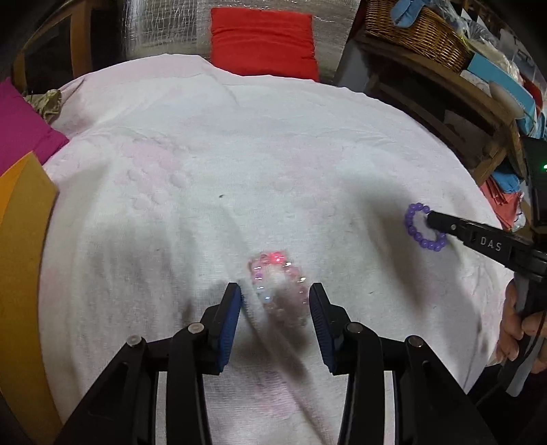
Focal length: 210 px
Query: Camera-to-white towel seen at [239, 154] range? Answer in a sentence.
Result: Relative to the camera, the white towel seen at [239, 154] sits at a depth of 8.1 inches.
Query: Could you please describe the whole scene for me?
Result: A surface covered with a white cloth has a ring of pink and pale beads lying on it, just beyond the two black gripper tips at the bottom. On the right, a hand holds another black gripper next to a ring of purple beads. Around the surface are a red cushion at the back, a magenta cushion and a yellow object on the left, and a wooden stand with a basket at the upper right.
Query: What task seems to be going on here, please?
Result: Handling beaded rings with grippers
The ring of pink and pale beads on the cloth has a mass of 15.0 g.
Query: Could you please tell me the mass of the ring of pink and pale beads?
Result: The ring of pink and pale beads has a mass of 15.0 g.
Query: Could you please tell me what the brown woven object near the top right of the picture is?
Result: A wicker basket
